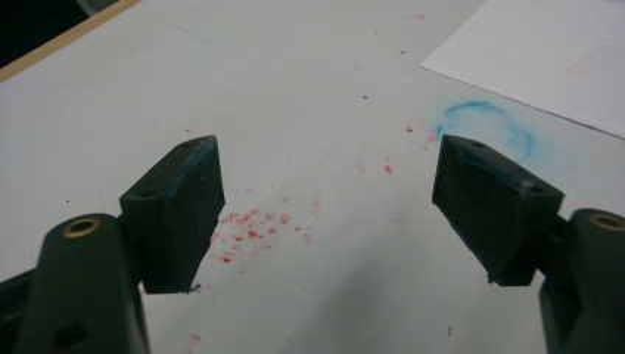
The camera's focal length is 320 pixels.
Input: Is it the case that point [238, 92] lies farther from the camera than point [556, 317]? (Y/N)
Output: Y.
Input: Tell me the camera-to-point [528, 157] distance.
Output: 155 mm.
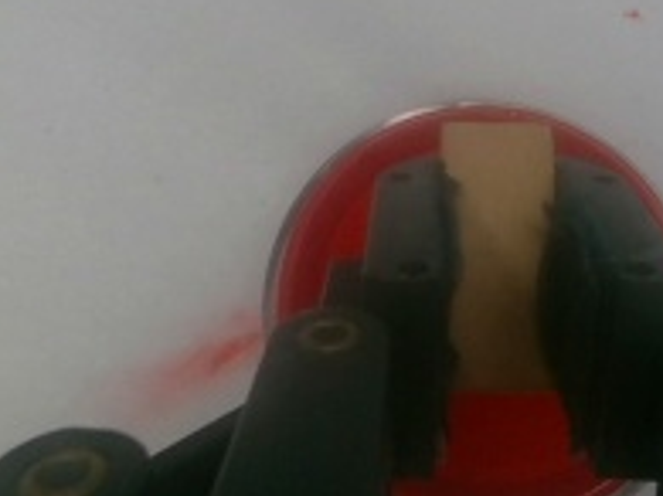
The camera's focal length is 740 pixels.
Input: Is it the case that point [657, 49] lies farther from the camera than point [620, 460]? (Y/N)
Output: Y.
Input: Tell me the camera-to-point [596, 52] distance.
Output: 157 mm.
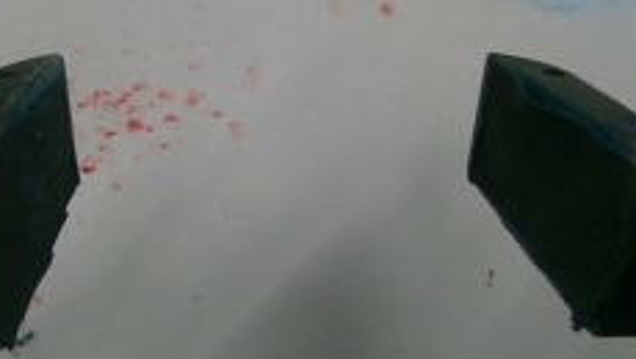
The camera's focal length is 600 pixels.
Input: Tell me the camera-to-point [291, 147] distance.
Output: 151 mm.
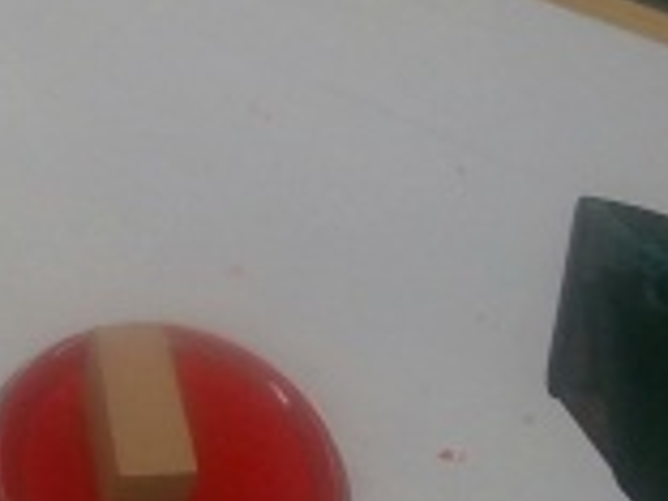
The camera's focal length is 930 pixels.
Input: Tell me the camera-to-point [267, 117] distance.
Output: 324 mm.
